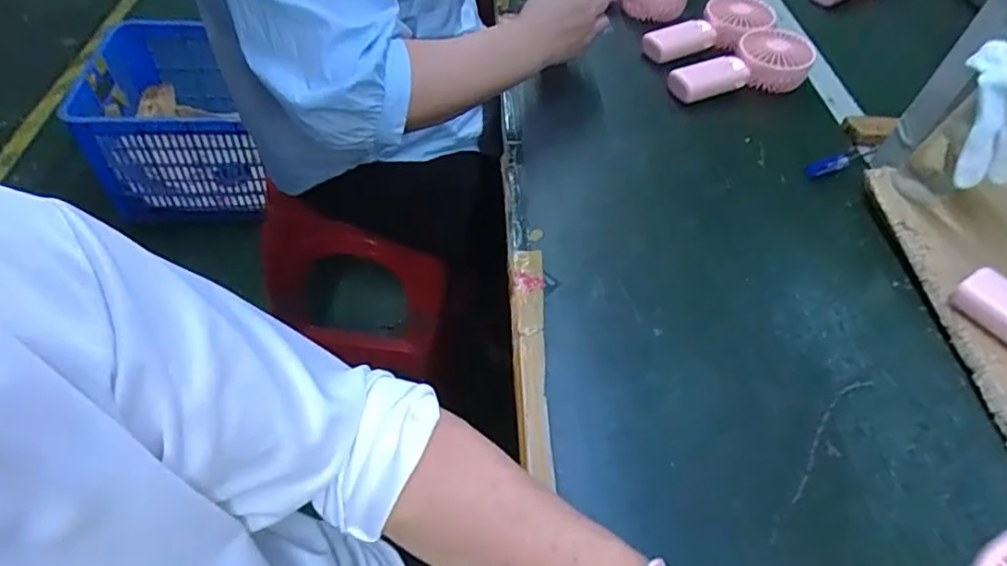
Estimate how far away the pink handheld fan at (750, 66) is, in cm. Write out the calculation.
Edge pixels: (669, 73), (816, 56)
Physical size ≈ 17.8 cm
Size in the image = √((816 − 669)² + (73 − 56)²) = 148 px
Focal length ≈ 580 px
Distance from the camera = focal length × physical size ÷ size in the image = 580 × 17.8 ÷ 148 = 69.8 cm
